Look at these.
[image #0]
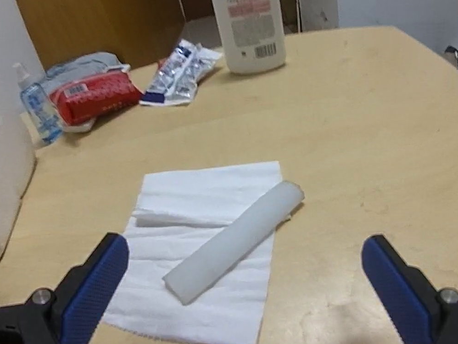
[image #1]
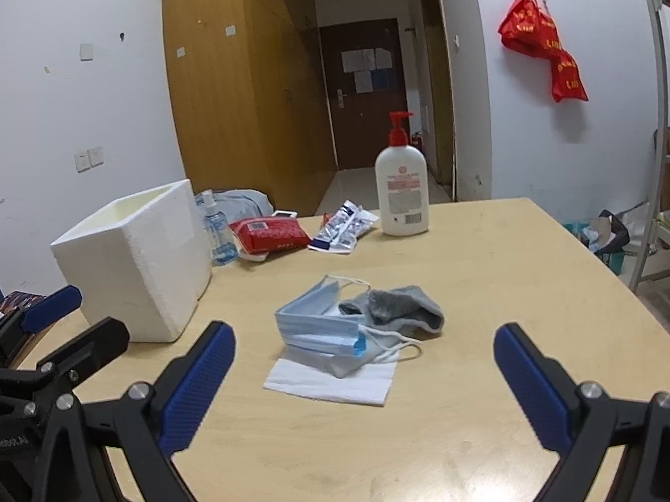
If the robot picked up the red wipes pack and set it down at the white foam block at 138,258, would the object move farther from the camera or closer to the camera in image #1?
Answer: closer
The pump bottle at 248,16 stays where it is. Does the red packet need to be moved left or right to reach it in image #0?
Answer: right
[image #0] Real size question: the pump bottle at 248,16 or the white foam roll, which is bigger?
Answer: the pump bottle
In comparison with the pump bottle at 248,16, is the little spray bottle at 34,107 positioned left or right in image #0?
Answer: left
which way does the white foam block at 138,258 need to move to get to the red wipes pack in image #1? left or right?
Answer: right
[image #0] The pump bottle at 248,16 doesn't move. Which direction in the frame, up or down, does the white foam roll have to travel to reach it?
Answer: up
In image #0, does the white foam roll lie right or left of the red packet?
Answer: right
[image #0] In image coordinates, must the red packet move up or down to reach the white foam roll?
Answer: down
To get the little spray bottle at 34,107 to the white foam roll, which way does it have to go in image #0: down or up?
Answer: down
